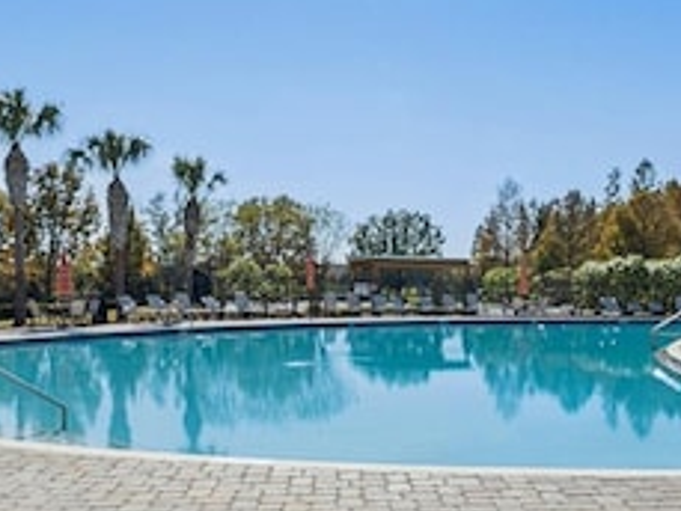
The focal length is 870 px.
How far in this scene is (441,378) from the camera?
15.9m

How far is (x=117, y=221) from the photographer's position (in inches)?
1156

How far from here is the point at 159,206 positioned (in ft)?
152

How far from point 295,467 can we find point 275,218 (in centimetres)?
4319

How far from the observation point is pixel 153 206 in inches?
1816

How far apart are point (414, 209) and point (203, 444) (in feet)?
159

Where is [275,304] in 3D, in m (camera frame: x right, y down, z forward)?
(-2.06, 1.75, 30.18)

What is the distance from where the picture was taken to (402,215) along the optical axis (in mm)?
58170

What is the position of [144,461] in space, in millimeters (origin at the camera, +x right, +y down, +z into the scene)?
(-1415, 1550, 6613)

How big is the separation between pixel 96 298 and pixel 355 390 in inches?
516

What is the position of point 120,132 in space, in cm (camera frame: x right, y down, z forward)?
(-701, -395, 3022)

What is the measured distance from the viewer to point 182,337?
23.0 meters

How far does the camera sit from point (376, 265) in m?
43.0

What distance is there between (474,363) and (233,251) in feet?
101

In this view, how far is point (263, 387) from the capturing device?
1505 centimetres

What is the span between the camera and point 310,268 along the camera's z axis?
31269 mm
